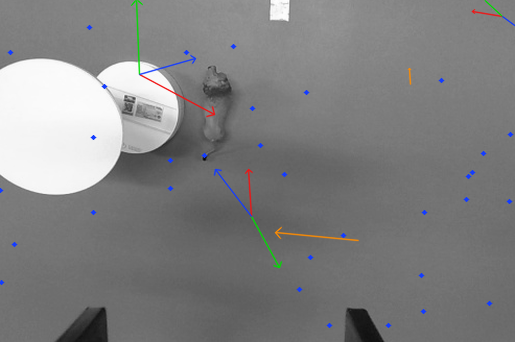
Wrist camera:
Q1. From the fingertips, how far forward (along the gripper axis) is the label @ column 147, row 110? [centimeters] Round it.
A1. The label @ column 147, row 110 lies ahead of the gripper tips, along the gripper axis, by 37 cm.

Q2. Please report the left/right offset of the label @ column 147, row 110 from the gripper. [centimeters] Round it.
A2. The sideways correction needed to align the end effector with the label @ column 147, row 110 is 13 cm left.

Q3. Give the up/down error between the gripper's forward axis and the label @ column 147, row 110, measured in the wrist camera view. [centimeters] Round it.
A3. Measured in the wrist cam image, the label @ column 147, row 110's vertical distance from the end effector's aim line is 10 cm up.

